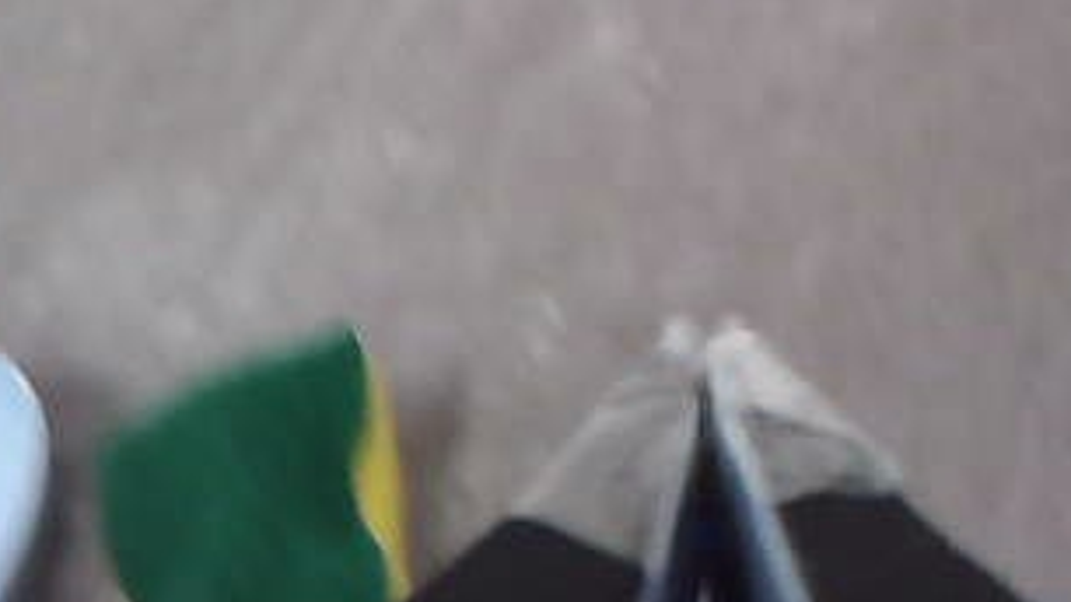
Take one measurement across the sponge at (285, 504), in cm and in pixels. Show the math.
True size ≈ 6.7 cm
Edge pixels: (107, 544), (402, 479)
Apparent size = √((402 - 107)² + (544 - 479)²) = 302 px
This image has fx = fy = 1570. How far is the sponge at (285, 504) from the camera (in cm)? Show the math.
Distance = focal length × true size / apparent size = 1570 × 6.7 / 302 = 34.8 cm
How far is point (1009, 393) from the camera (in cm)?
32.6
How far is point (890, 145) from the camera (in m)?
0.41
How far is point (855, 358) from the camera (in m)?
0.35
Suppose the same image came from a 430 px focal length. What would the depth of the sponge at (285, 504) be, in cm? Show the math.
Distance = focal length × true size / apparent size = 430 × 6.7 / 302 = 9.5 cm
